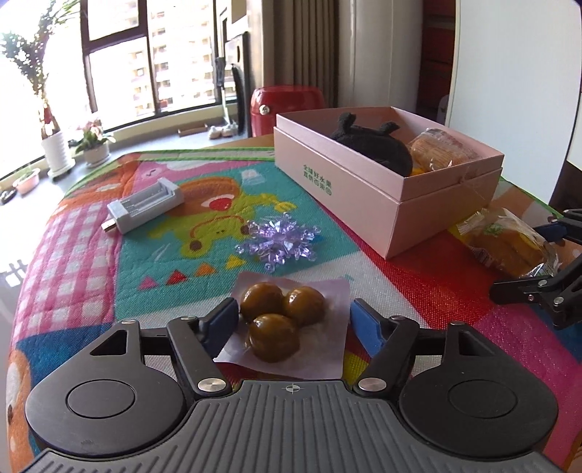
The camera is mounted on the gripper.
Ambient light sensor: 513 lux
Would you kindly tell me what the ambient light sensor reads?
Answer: 513 lux
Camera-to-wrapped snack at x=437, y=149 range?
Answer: It's roughly 10.1 in from the lens.
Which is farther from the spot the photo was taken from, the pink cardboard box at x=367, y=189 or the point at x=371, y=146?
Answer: My answer is the point at x=371, y=146.
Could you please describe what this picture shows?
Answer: A black robotic gripper is at a table with a colourful patterned cloth, where a clear package of round brown items, a purple spiky ornament, a small grey and white object and an open pink box are laid out near a window.
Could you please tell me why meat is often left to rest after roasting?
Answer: Resting lets the juices settle back through the meat, so less is lost when it is cut.
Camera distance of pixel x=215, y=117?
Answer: Somewhere near 96.5 in.
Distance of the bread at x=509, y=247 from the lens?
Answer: Depth: 6.5 in.
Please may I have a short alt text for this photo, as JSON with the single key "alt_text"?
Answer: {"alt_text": "Black gripper jaws around a clear package of round brown items on a brightly patterned tablecloth"}
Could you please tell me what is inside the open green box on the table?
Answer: The box is pink, not green; it holds a black item and a packaged brown one.
